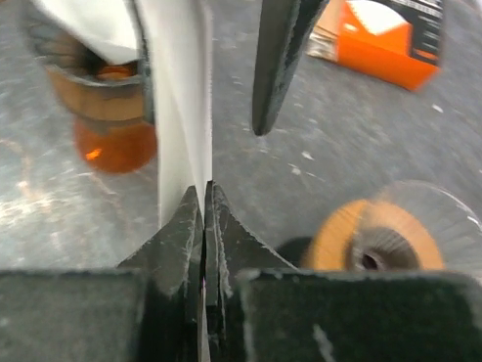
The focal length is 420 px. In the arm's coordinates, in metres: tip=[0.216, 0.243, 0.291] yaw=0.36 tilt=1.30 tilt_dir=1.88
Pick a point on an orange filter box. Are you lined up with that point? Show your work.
Orange filter box: at (377, 32)
Where the gripper would land if lowered vertically: (151, 279)
Offset right in the image: about 0.248 m
Offset up in the image: about 0.283 m
Image right, in the arm's axes = (cos(yaw), sin(yaw)) = (cos(0.36), sin(0.36)) = (0.936, 0.352)
Image up, in the arm's axes = (-sin(yaw), cos(yaw)) = (-0.352, 0.936)
Move = offset right * image right + offset up * image up = 0.248 * (0.936, 0.352) + 0.283 * (-0.352, 0.936) = (0.133, 0.352) m
New position = tip + move = (0.216, 0.243) + (0.133, 0.352) = (0.349, 0.595) m
Distance to move = sqrt(0.133^2 + 0.352^2) = 0.376 m
Lined up (within 0.02 m)? 0.376 >= 0.02, so no
